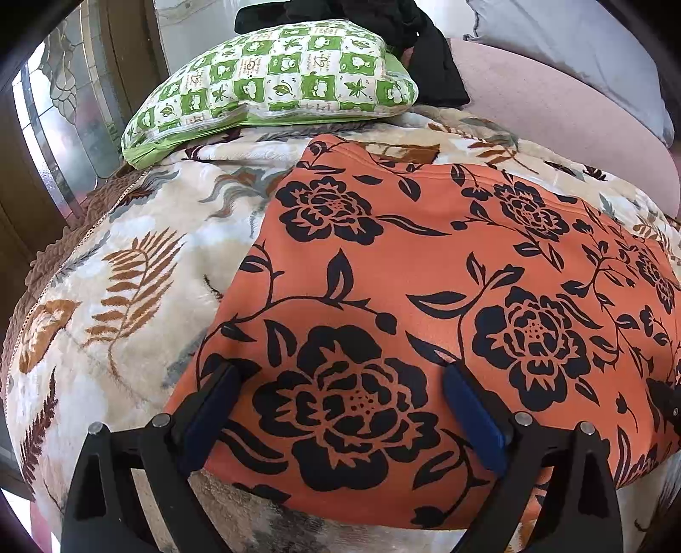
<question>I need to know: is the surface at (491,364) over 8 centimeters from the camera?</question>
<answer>yes</answer>
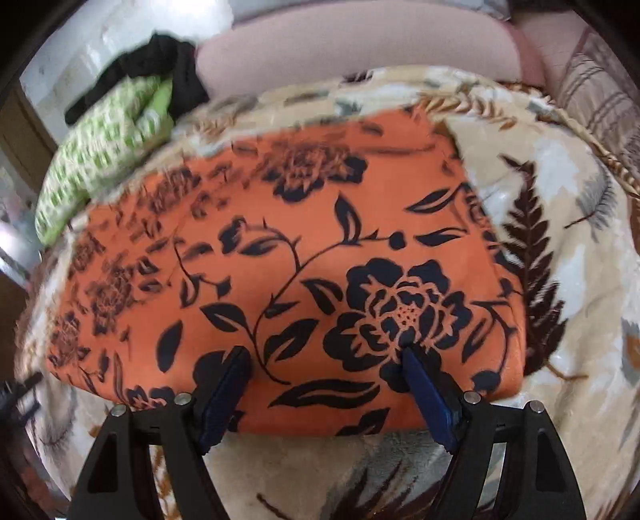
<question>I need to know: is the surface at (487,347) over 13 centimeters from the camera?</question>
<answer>no</answer>
